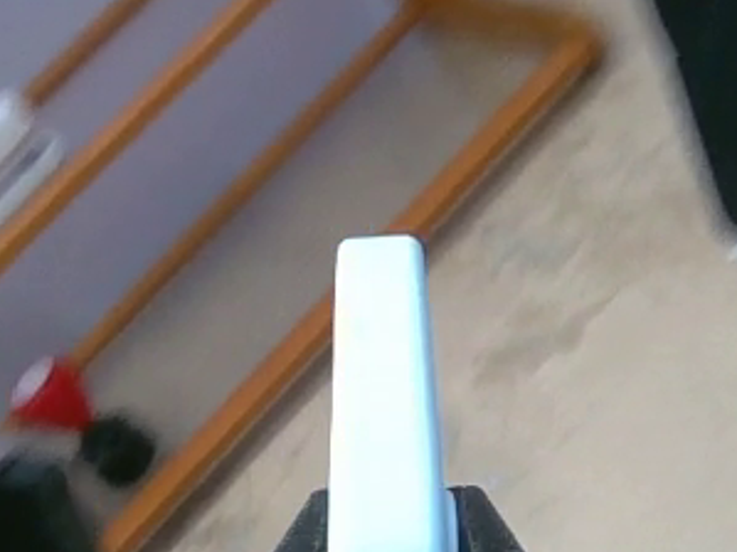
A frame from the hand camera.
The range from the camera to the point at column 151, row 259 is 73.0 cm.
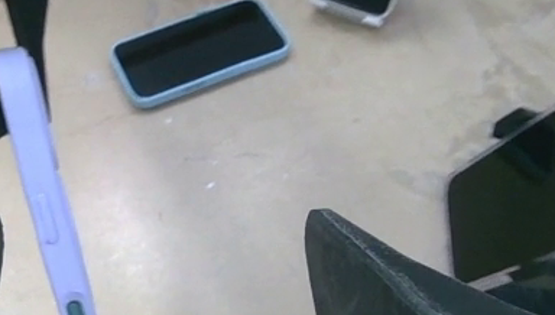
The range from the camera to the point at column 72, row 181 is 48.8 cm.
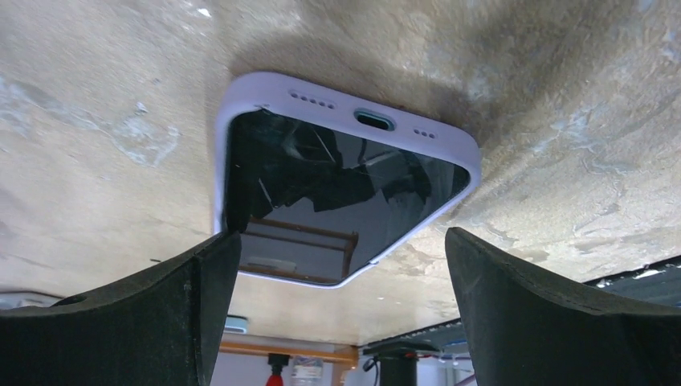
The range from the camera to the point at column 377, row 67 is 8.3 cm.
